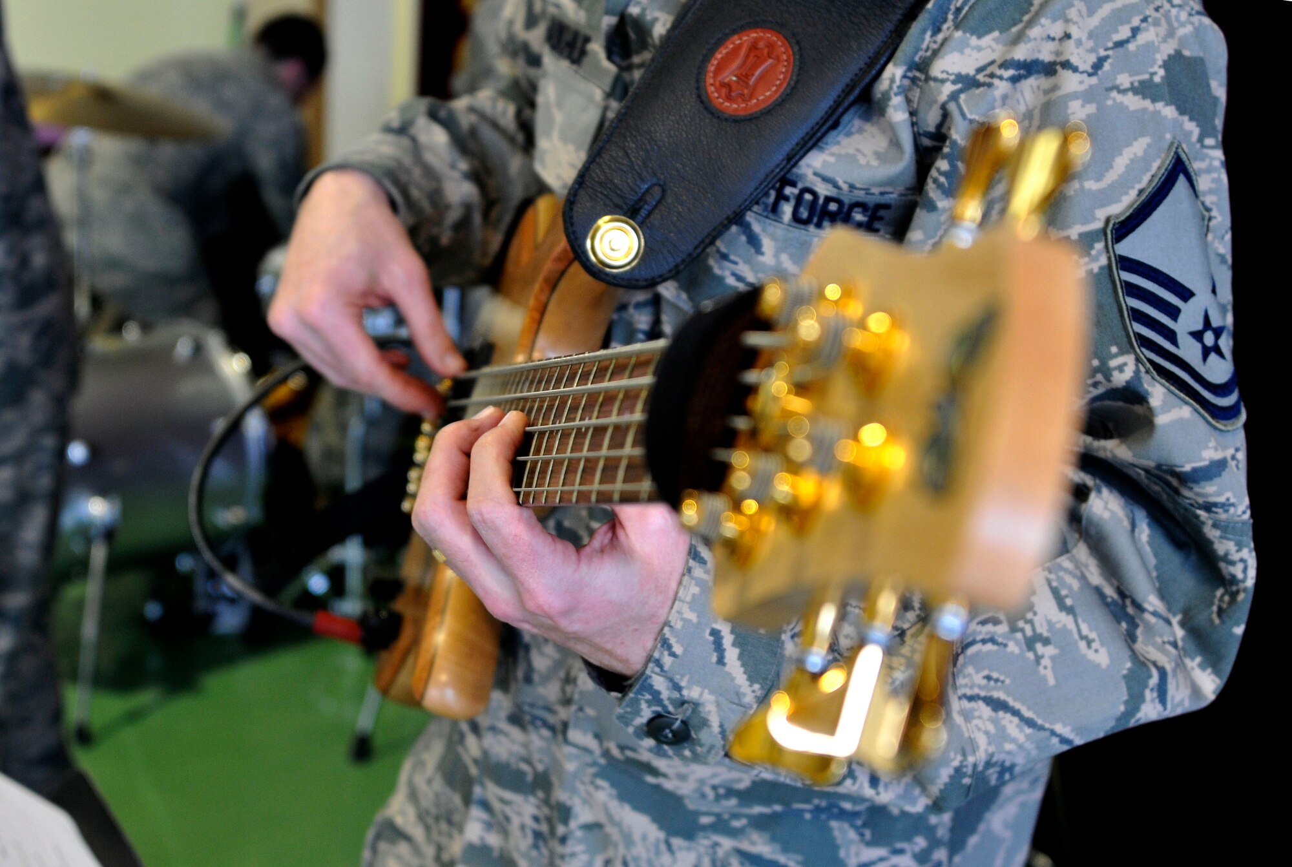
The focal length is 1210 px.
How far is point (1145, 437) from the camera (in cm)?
75.2
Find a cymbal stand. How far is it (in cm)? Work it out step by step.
Location: (93, 605)
Edge pixels: (77, 741), (103, 496)
Apparent size = √((103 − 77)² + (741 − 496)²) = 246 px
Real size ≈ 33.9 cm
Depth = focal length × real size ÷ apparent size = 1210 × 33.9 ÷ 246 = 166.7 cm
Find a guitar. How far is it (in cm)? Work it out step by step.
Location: (800, 447)
Edge pixels: (396, 602), (1079, 354)
Apparent size = √((1079 − 396)² + (602 − 354)²) = 727 px
Real size ≈ 37.7 cm
Depth = focal length × real size ÷ apparent size = 1210 × 37.7 ÷ 727 = 62.7 cm
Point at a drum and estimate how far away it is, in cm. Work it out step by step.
Location: (159, 443)
Edge pixels: (115, 562), (200, 324)
Apparent size = √((200 − 115)² + (562 − 324)²) = 253 px
Real size ≈ 35.1 cm
Depth = focal length × real size ÷ apparent size = 1210 × 35.1 ÷ 253 = 167.9 cm
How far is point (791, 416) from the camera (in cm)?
63.6
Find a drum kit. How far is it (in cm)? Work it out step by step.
Location: (163, 399)
Edge pixels: (101, 84), (354, 756)
Apparent size = √((354 − 101)² + (756 − 84)²) = 718 px
Real size ≈ 100.2 cm
Depth = focal length × real size ÷ apparent size = 1210 × 100.2 ÷ 718 = 168.9 cm
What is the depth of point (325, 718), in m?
1.687
